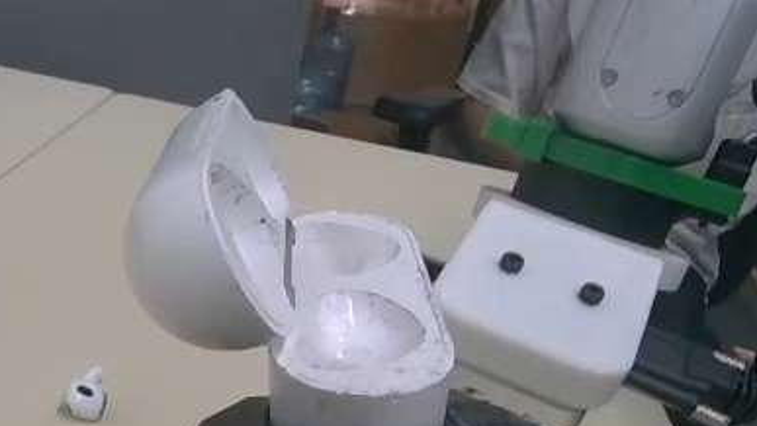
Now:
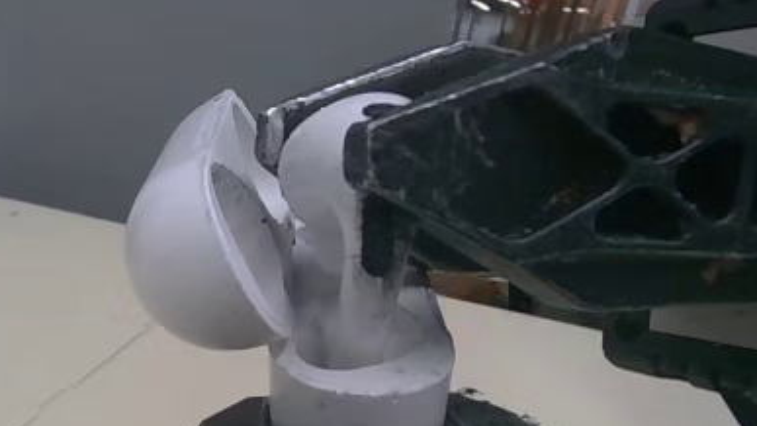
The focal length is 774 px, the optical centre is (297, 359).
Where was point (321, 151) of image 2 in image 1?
moved
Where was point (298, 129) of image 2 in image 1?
moved
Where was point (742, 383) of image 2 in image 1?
moved
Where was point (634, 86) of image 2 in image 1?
moved
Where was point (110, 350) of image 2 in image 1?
out of view
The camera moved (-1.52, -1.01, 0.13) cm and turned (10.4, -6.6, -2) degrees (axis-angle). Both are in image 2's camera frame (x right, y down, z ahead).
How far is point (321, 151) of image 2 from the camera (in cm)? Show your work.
In image 1: it moved, so can't triangulate
Depth by eye ≈ 7.1 cm
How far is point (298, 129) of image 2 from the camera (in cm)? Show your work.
In image 1: it moved, so can't triangulate
Depth by eye ≈ 7.5 cm
